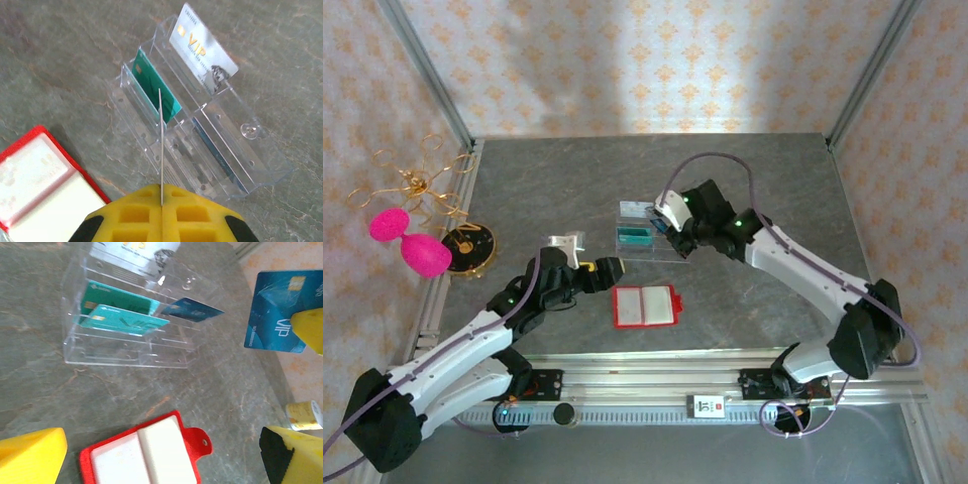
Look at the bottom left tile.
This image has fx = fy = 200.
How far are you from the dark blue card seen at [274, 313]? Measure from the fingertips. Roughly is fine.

0.15 meters

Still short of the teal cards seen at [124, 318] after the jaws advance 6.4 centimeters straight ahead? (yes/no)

yes

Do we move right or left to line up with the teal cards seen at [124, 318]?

left

